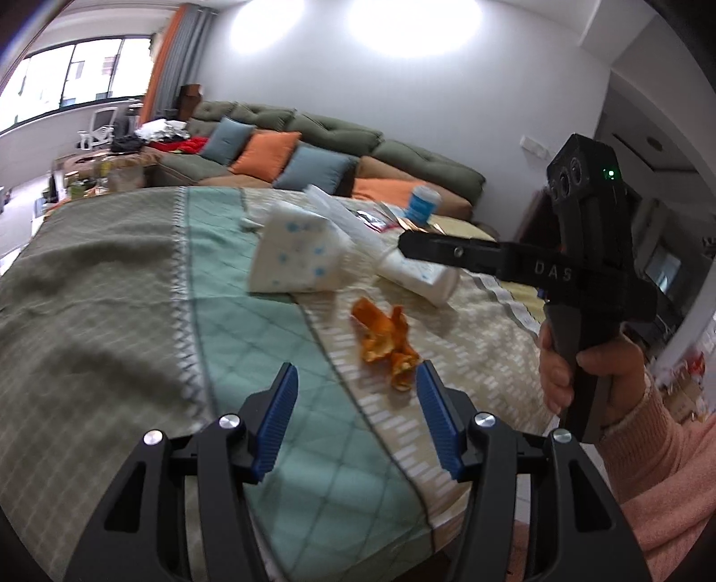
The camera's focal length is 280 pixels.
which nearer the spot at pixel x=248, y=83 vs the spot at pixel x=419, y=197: spot at pixel x=419, y=197
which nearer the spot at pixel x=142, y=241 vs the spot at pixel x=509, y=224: spot at pixel x=142, y=241
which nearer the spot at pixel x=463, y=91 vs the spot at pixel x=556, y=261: spot at pixel x=556, y=261
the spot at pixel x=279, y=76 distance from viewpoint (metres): 1.67
